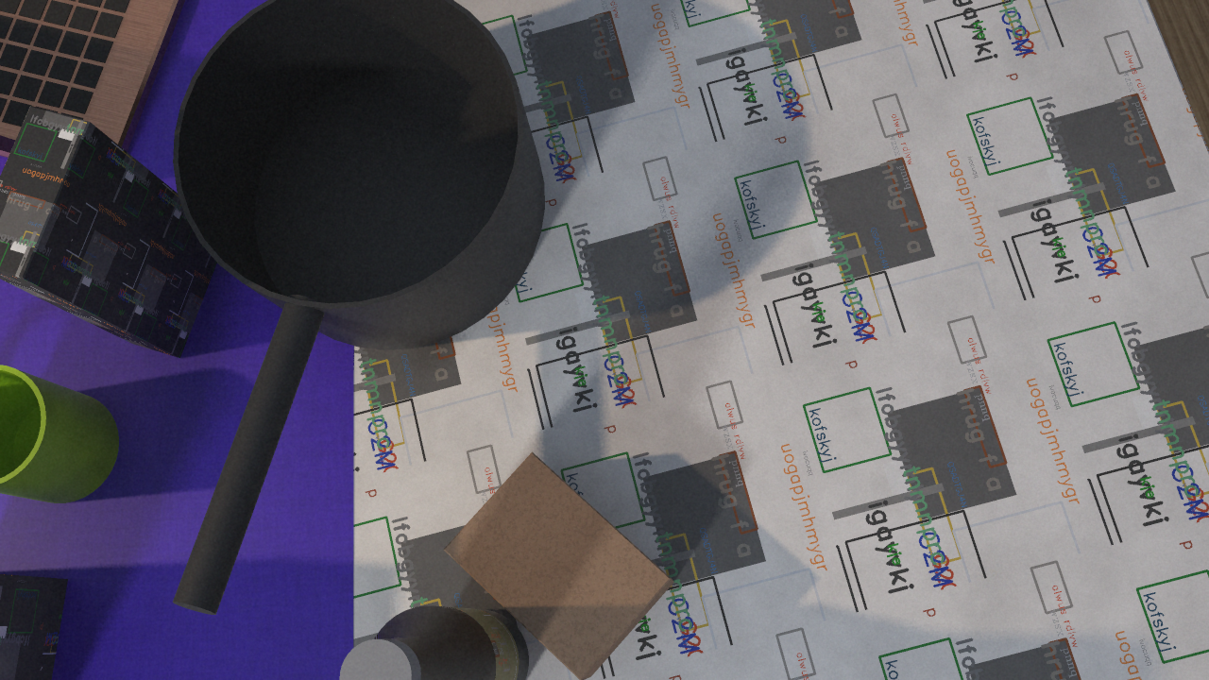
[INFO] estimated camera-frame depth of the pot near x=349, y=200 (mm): 791
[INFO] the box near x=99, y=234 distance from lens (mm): 654
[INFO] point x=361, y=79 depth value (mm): 810
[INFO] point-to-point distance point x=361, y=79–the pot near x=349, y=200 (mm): 85
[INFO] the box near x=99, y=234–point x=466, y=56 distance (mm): 244
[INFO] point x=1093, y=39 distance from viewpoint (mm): 779
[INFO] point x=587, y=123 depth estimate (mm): 795
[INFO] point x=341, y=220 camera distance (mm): 789
